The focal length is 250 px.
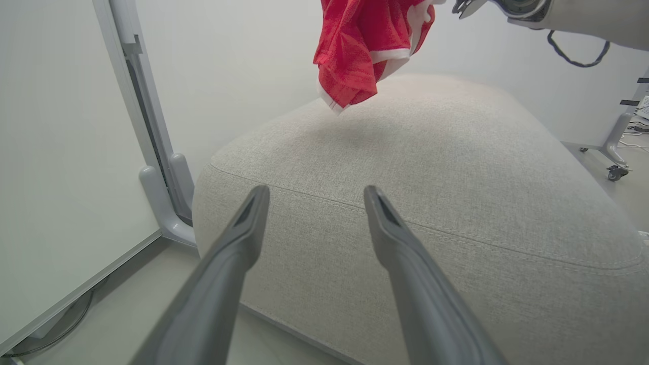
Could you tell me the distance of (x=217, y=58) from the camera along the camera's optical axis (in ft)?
2.16

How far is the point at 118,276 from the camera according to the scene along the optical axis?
0.57 meters

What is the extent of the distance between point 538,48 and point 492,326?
1103 millimetres

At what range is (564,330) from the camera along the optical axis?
0.19 m

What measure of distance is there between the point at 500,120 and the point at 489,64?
0.77m

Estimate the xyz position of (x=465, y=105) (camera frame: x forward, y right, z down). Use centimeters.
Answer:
(47.0, 27.2, -13.4)

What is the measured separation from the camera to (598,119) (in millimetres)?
884

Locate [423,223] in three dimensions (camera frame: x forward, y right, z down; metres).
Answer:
(0.236, 0.095, 0.046)

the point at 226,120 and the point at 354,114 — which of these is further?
the point at 226,120

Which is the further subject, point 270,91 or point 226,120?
point 270,91

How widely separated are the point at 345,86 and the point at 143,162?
19.78 inches

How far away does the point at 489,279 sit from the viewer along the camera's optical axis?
0.684ft

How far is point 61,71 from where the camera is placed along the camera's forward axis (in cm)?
37.7

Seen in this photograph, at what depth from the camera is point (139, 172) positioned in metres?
0.53

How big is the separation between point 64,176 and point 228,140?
1.317ft

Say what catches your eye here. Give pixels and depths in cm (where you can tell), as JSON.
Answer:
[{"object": "wheeled stand leg", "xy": [615, 170]}, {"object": "grey frame post", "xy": [152, 152], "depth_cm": 55.5}]

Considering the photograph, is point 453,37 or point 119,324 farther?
point 453,37

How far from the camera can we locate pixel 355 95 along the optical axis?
0.28 metres
